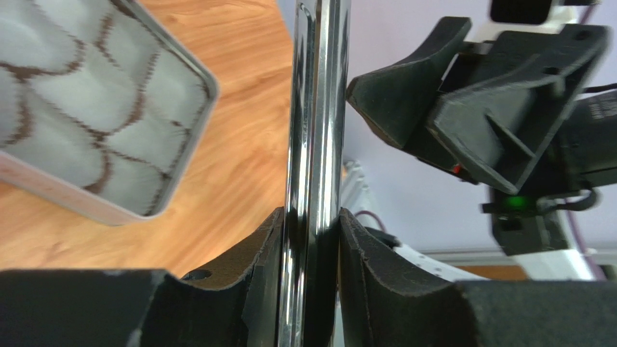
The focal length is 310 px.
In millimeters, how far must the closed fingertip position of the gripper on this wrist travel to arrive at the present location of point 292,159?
38

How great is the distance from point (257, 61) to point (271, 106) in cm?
7.6

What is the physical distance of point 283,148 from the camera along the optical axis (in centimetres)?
53.6

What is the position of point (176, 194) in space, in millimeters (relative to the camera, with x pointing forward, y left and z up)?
(354, 155, -21)

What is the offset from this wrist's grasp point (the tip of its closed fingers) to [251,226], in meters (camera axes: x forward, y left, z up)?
(0.294, 0.086, -0.052)

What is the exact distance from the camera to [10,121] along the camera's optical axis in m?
0.222

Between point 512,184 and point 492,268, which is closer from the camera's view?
point 512,184

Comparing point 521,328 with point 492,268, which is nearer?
point 521,328

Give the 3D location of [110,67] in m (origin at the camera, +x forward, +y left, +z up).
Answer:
(0.283, 0.186, 0.100)

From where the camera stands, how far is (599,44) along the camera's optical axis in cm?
16.1

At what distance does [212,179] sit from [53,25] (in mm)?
211

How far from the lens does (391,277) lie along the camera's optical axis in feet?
0.235

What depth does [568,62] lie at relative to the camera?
159 millimetres

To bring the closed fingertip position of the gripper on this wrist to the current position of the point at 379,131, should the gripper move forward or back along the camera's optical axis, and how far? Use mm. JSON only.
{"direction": "forward", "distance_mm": 49}

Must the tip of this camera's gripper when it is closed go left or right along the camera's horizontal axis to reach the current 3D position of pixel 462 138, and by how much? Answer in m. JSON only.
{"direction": "right", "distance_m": 0.068}

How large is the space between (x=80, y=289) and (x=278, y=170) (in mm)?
482

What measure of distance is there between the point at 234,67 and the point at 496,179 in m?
0.407

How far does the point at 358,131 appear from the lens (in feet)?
2.385

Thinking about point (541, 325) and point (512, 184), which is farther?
point (512, 184)

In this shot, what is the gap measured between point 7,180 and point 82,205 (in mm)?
51

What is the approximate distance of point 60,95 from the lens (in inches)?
9.75

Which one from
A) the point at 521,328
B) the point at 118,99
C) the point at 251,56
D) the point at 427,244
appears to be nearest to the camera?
the point at 521,328

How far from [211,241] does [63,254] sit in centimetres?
15.0

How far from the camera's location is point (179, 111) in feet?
1.115

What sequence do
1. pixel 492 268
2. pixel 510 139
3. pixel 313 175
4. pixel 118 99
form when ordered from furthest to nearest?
pixel 492 268 > pixel 118 99 > pixel 510 139 > pixel 313 175

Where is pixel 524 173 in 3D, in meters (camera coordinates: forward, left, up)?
(0.166, -0.113, 0.001)

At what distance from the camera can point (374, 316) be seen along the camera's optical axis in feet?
0.203
